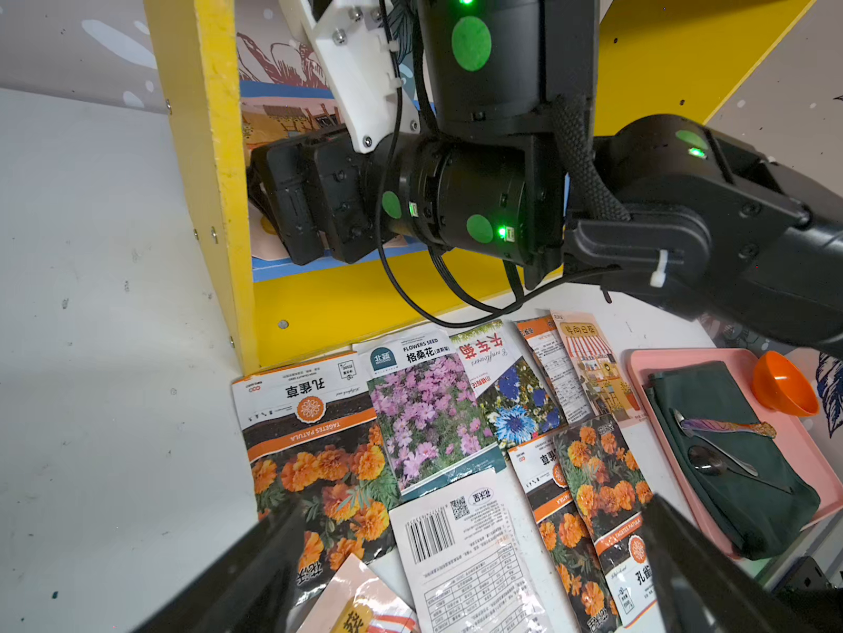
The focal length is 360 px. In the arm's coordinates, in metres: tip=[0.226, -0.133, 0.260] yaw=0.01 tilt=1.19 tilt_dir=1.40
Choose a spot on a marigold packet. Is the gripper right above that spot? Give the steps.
Marigold packet: at (306, 414)
Going straight down, the gripper lands at: (342, 580)
Offset right in the picture ≈ -0.057 m
Offset up in the picture ≈ 0.115 m
Picture right, in the arm's axes = (cos(yaw), sin(yaw)) = (cos(0.01), sin(0.01)) = (1.000, 0.010)
Picture up, in the arm's axes = (-sin(yaw), cos(yaw)) = (-0.010, 1.000)
Move = offset right * picture right + offset up * picture up = -0.057 * (1.000, 0.010) + 0.115 * (-0.010, 1.000) = (-0.058, 0.114) m
New position = tip + move = (0.226, -0.133) + (-0.058, 0.114) = (0.168, -0.019) m
Length of the move = sqrt((-0.058)^2 + 0.114^2) = 0.128 m
Lined up (within 0.02 m)? 0.128 >= 0.02, so no
